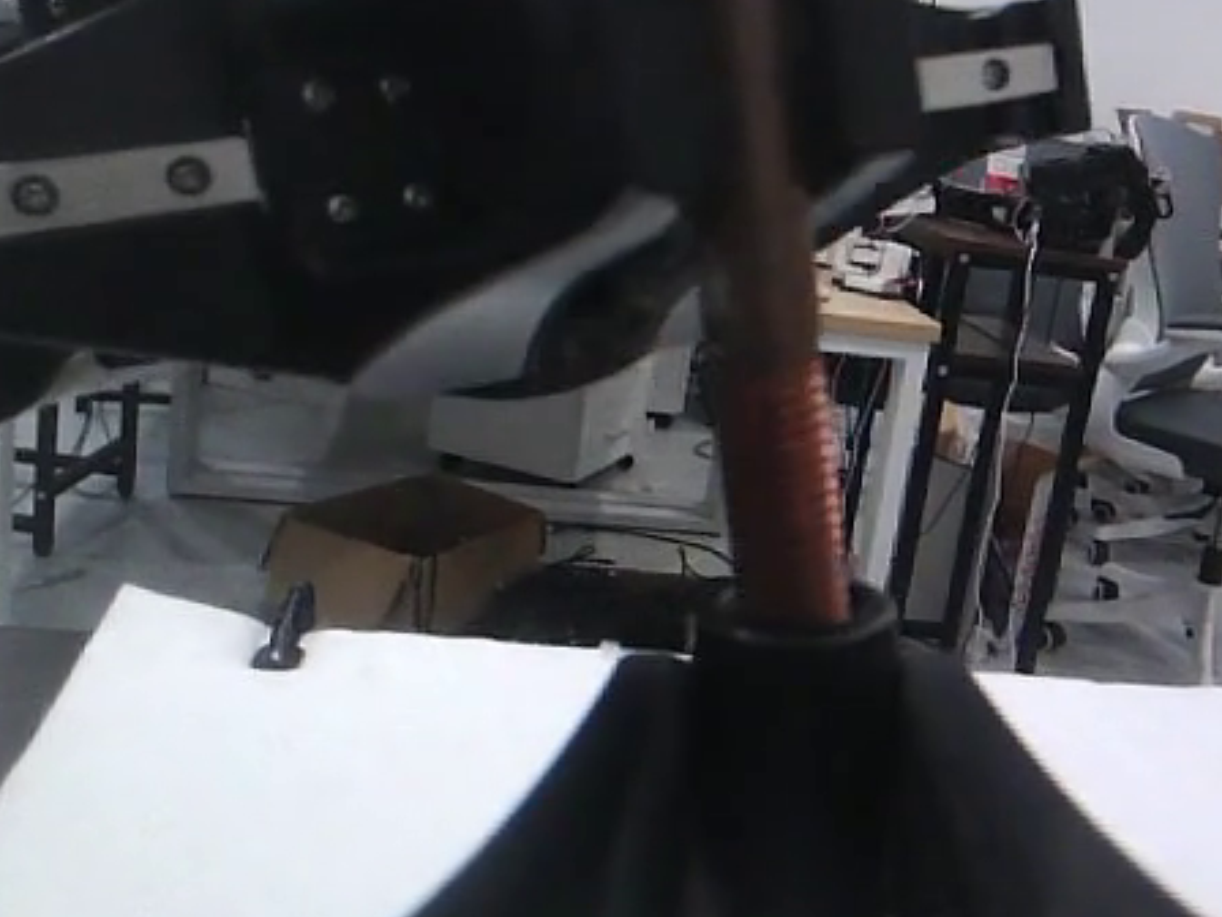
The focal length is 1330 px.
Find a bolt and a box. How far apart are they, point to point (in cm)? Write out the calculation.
Bolt: at (34, 192), depth ≈ 14.3 cm
Box: at (402, 555), depth ≈ 203.7 cm
Offset in the image plane ≈ 58.1 cm
Depth offset = 203.7 − 14.3 = 189.4 cm
Total distance = √(offset in the image plane² + depth offset²) = √(58.1² + 189.4²) = 198.1 cm
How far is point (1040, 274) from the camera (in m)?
2.17
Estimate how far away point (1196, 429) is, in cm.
266.8
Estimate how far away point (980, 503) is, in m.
2.57
